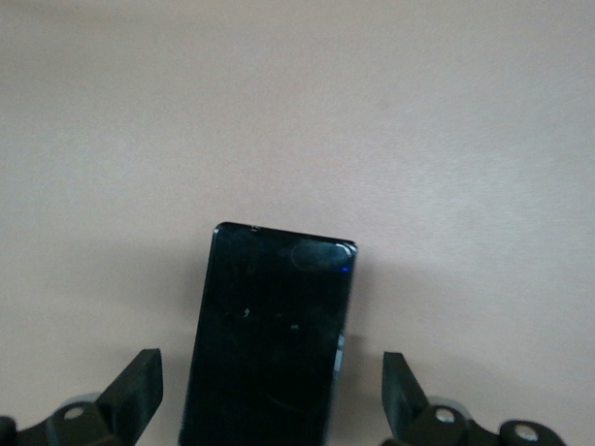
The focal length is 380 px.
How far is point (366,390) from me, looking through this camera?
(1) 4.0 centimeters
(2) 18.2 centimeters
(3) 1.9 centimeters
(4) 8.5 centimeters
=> 2
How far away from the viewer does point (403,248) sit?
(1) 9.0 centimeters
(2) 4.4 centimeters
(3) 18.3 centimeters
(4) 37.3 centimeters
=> 3
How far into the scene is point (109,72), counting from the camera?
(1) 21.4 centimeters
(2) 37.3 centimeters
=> 1
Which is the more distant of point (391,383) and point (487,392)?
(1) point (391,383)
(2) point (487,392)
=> 2
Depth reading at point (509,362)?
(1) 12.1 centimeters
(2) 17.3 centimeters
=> 2
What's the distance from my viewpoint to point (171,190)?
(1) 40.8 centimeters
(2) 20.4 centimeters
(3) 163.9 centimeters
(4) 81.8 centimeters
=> 2
